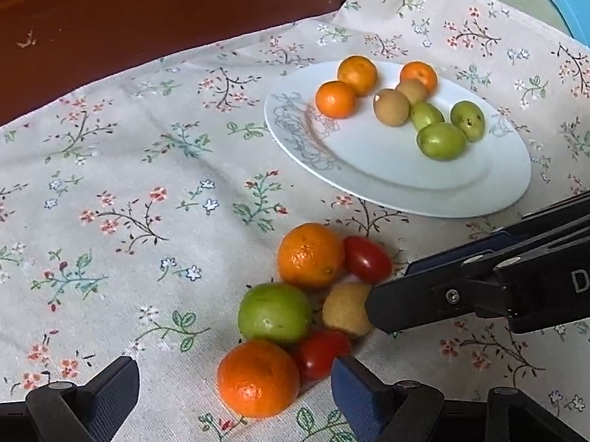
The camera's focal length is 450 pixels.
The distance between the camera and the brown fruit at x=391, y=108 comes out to two hundred ninety-nine millimetres.
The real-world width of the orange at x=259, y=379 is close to thirty-three millimetres.
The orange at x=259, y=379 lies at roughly one hundred sixty-five millimetres from the camera.
